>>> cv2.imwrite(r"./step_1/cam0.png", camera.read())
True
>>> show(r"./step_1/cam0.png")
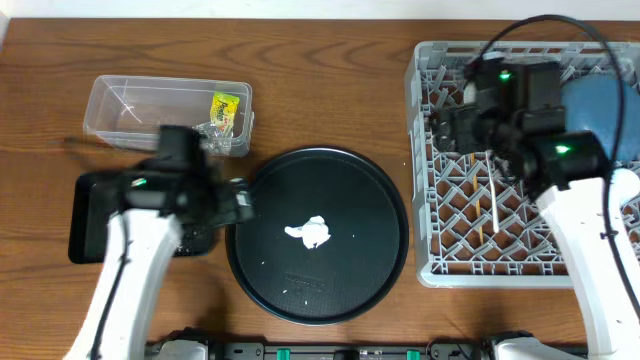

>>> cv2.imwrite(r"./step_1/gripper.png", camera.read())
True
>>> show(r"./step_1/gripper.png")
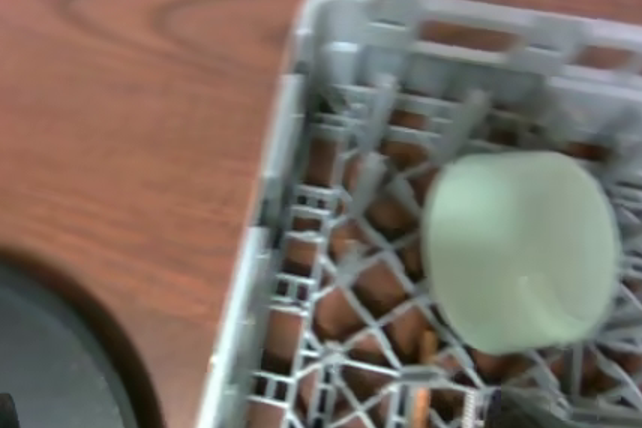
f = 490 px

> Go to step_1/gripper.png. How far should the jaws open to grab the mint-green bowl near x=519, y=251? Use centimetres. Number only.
10.8
